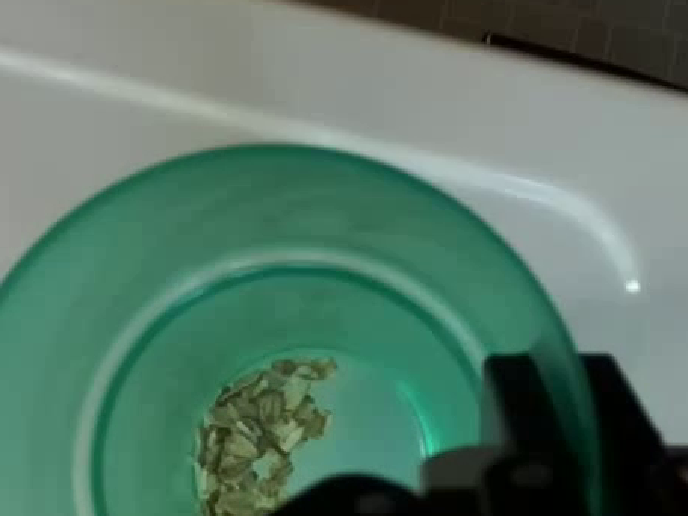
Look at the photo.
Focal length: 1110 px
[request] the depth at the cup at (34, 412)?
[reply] 17.7 cm
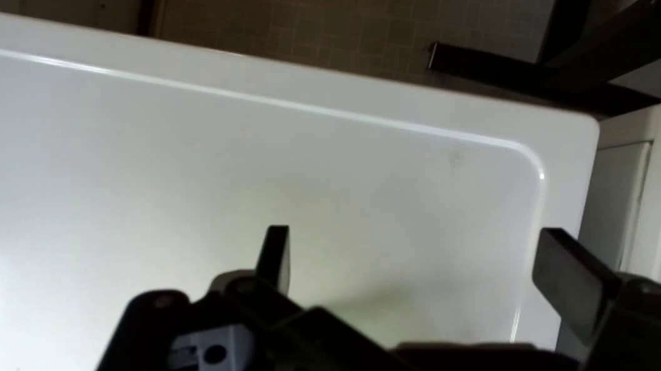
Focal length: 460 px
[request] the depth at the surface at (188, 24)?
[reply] 131.6 cm
